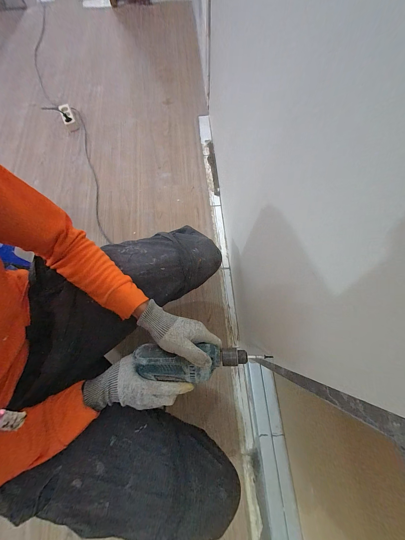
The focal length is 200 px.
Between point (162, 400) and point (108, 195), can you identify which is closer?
point (162, 400)

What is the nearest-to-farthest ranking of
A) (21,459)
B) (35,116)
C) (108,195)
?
(21,459) < (108,195) < (35,116)

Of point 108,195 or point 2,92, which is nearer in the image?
point 108,195

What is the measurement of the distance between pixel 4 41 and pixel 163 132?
1.13 m

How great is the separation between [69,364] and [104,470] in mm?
196

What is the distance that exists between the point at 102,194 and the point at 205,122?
65.7cm

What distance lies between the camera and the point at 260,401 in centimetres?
62.5

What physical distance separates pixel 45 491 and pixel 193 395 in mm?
408

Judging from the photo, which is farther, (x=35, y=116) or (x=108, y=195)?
(x=35, y=116)

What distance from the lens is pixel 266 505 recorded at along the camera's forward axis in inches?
21.75

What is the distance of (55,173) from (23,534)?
4.496ft

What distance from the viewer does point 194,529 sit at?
328 millimetres

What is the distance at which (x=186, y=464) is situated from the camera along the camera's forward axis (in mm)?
360

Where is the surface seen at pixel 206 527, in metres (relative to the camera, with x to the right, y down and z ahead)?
(0.006, 0.434, 0.333)

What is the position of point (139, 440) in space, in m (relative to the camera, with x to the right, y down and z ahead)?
(-0.120, 0.321, 0.373)

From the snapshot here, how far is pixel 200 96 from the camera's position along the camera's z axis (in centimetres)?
115.3

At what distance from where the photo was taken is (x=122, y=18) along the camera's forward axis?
138.7 cm

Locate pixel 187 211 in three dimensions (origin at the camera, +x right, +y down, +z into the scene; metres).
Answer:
(-0.068, -0.266, 0.897)

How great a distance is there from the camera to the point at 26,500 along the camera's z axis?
31.2 cm

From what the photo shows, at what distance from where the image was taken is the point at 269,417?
60.9cm

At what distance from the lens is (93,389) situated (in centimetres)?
37.7

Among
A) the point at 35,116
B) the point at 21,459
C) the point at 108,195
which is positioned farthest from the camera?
the point at 35,116

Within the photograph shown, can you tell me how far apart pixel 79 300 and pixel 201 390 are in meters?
0.48
